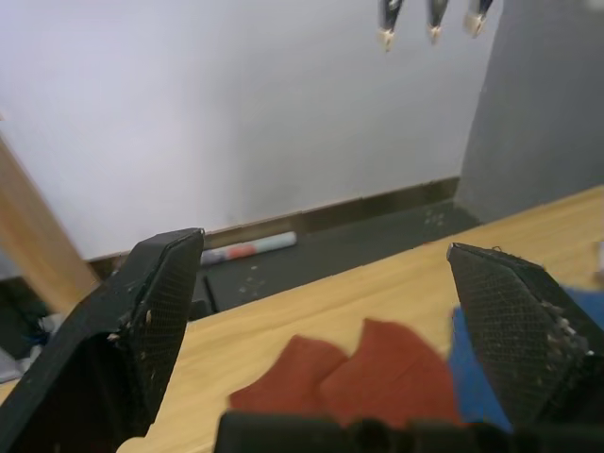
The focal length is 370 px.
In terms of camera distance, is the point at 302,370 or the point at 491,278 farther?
the point at 302,370

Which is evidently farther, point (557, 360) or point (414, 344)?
point (414, 344)

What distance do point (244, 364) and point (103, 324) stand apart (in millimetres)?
229

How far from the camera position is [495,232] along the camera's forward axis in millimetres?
339

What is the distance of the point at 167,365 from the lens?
0.076 meters

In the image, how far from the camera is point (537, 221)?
344mm

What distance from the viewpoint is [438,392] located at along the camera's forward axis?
0.781 feet

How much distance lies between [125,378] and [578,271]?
1.140 ft

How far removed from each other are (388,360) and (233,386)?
11.0 centimetres

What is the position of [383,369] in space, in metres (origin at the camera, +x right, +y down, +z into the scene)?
(0.054, 0.095, 0.247)

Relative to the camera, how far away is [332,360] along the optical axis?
25.4 centimetres

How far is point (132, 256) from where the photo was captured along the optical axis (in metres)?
0.078

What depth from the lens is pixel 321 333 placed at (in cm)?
28.6

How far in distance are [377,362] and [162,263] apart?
0.210 metres

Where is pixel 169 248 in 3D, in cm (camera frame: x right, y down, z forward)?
(-2.9, 0.5, 8.0)

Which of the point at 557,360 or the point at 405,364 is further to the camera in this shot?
the point at 405,364

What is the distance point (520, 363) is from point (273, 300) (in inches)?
9.91

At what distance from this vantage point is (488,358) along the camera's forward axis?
8.5 centimetres

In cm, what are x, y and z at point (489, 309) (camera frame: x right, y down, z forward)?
(4.3, 1.9, 8.5)

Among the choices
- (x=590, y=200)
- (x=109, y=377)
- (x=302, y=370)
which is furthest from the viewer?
(x=590, y=200)

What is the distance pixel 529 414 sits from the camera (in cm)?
7.0

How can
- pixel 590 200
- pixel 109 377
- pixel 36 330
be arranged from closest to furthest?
pixel 109 377 → pixel 590 200 → pixel 36 330

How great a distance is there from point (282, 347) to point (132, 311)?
0.232m
